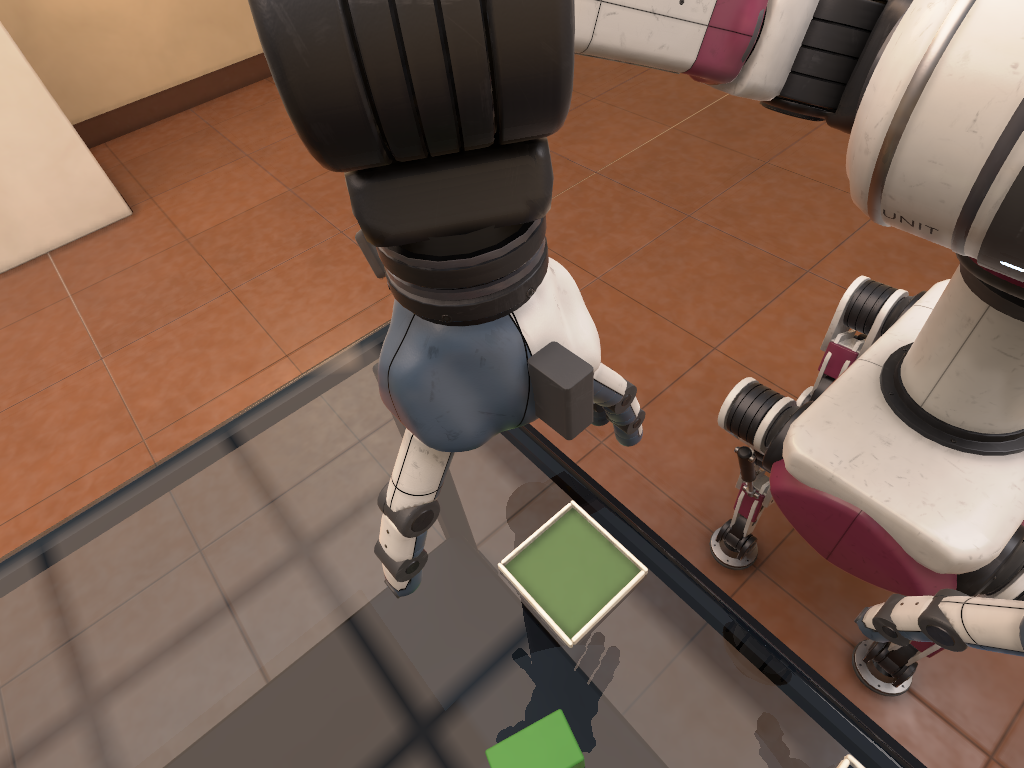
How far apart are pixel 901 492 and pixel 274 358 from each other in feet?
5.384

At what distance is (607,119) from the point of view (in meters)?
2.557

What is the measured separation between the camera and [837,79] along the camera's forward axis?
0.507 metres

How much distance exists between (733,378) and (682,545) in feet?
1.677

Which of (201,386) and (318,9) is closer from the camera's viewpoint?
(318,9)

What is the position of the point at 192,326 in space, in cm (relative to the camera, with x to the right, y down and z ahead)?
(-106.2, -19.1, 195.3)

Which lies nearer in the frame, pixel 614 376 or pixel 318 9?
pixel 318 9

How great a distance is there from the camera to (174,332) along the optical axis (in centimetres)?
194.3

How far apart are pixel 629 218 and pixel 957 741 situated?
164.1cm

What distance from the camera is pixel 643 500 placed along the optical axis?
136.3 cm

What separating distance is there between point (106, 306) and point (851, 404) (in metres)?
2.304

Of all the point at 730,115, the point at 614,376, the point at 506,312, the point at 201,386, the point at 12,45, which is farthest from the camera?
the point at 730,115

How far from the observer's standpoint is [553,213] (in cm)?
214.5

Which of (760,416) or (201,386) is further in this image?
(201,386)

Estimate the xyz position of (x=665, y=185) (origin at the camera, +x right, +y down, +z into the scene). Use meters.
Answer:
(0.570, -0.737, 2.183)

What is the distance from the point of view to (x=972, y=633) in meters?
0.274

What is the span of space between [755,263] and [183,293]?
194.1 cm

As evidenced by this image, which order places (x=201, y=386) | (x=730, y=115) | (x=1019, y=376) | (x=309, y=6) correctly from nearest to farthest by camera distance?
(x=309, y=6) → (x=1019, y=376) → (x=201, y=386) → (x=730, y=115)

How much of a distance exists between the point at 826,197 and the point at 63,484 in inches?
98.73

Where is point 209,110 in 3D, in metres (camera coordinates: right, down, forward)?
(-1.591, -1.438, 3.092)

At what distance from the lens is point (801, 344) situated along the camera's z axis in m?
1.615

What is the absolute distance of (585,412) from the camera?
21.8cm

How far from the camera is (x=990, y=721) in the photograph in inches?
40.13
